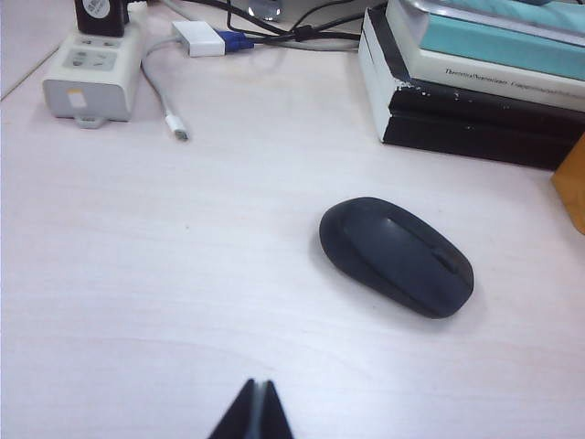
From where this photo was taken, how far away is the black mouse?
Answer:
22.5 centimeters
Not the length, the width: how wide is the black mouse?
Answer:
5.1 centimeters
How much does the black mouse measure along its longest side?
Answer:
9.3 centimeters
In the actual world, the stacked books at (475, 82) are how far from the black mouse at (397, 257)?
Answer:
21.9 centimeters
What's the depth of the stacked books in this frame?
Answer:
36.1 centimeters
